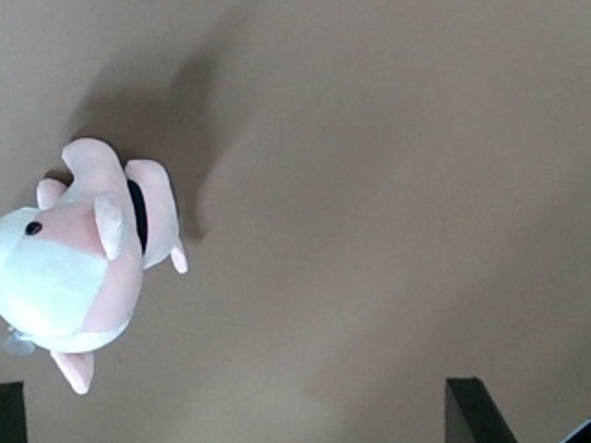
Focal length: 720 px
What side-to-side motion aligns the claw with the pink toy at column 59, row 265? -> 13.1 cm to the left.
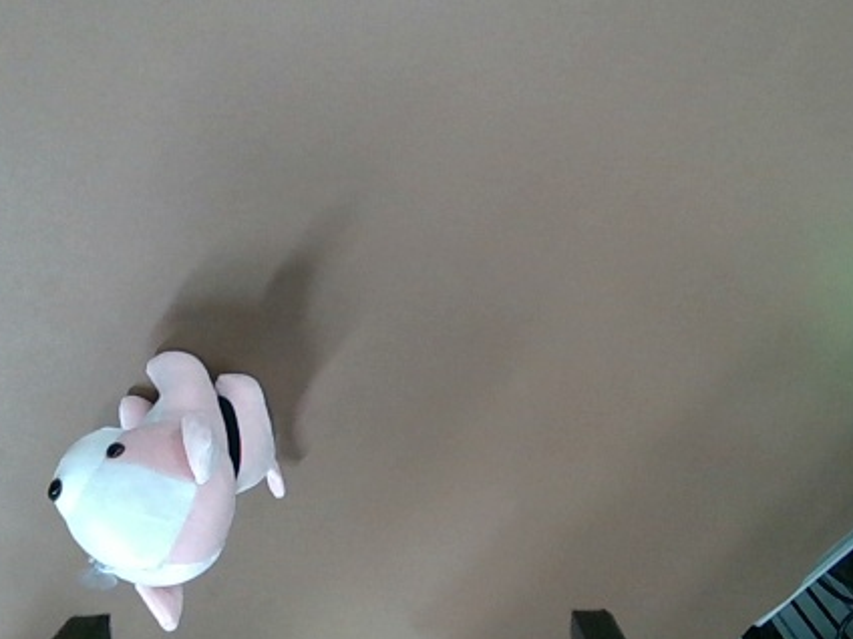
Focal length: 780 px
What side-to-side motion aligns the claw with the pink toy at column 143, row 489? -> 13.4 cm to the left.
